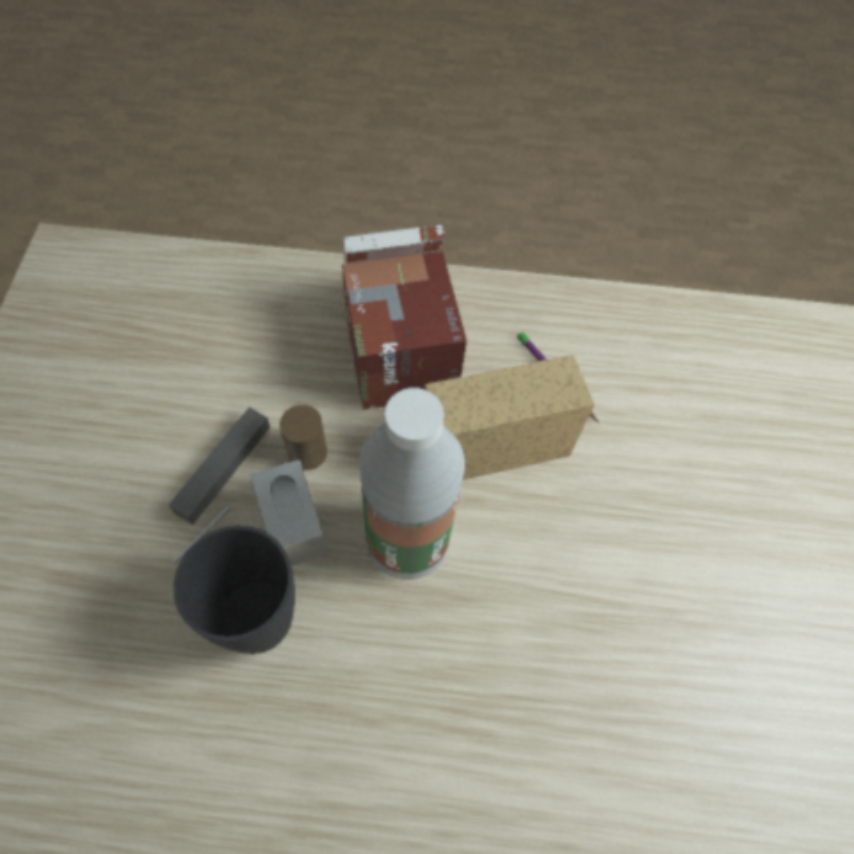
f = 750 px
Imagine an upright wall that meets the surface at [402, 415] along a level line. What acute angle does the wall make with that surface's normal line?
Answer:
0 deg.
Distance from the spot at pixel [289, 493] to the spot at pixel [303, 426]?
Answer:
5 centimetres.
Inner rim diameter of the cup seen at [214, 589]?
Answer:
7 centimetres.
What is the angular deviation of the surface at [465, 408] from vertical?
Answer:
90 deg.
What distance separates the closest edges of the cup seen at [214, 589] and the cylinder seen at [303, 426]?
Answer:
8 centimetres.
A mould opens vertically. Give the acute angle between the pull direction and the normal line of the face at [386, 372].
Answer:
90 deg.
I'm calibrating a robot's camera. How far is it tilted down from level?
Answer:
62 deg.
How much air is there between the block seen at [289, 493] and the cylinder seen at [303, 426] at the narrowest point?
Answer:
1 centimetre.
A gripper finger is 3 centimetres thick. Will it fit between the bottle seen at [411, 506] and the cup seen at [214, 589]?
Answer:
Yes.
